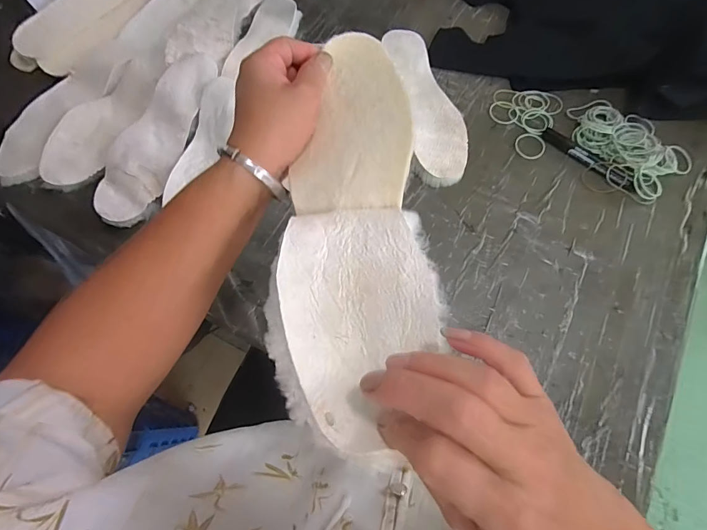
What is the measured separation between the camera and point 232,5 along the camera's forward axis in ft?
2.082

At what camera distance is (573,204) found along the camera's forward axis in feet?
1.659

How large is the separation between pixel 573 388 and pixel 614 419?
4.7 centimetres

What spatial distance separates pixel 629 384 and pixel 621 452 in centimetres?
7.2

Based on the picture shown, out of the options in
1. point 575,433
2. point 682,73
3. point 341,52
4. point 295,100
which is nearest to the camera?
point 295,100

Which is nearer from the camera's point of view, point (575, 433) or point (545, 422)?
point (545, 422)

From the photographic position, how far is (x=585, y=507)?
18.2 centimetres

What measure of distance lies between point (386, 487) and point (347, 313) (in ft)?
0.491

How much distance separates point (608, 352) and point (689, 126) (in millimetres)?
355

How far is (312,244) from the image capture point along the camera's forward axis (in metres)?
0.256

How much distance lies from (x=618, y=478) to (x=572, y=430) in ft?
0.180

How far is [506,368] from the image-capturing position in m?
0.191

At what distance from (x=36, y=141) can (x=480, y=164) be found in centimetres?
63.8

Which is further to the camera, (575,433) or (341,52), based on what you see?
(575,433)

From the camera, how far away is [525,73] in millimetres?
606

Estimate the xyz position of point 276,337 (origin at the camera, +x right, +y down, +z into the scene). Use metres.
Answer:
(-0.043, 0.040, 0.219)

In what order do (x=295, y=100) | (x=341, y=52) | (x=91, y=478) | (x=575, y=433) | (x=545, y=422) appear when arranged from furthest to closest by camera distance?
(x=575, y=433), (x=341, y=52), (x=295, y=100), (x=91, y=478), (x=545, y=422)

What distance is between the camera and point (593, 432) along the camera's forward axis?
405 millimetres

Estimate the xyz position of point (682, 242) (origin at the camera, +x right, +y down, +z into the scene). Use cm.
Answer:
(40.5, -2.8, 47.2)

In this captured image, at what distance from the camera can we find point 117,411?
0.274 m

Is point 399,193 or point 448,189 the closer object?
point 399,193

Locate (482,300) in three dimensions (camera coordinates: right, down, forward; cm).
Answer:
(15.7, 4.3, 47.0)

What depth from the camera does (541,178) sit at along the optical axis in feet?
1.719
